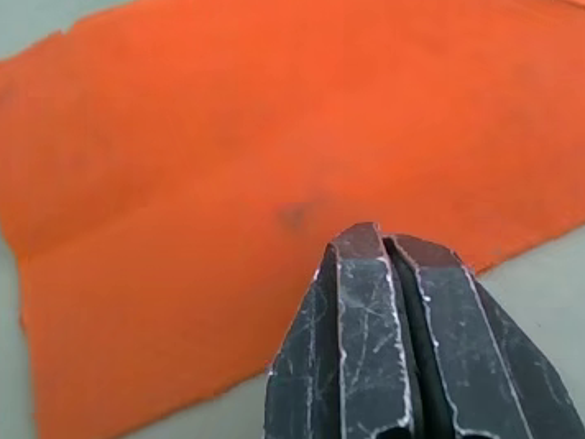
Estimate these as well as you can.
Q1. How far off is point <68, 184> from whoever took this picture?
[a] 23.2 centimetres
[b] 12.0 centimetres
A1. b

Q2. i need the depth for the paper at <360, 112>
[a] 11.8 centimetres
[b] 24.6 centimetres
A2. a

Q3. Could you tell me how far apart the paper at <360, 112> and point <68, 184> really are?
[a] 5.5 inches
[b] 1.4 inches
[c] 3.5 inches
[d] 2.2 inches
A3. d

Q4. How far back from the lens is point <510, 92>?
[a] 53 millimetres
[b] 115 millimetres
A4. b

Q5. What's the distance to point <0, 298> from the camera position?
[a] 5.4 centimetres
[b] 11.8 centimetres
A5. b

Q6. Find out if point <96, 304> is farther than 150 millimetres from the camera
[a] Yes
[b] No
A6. b

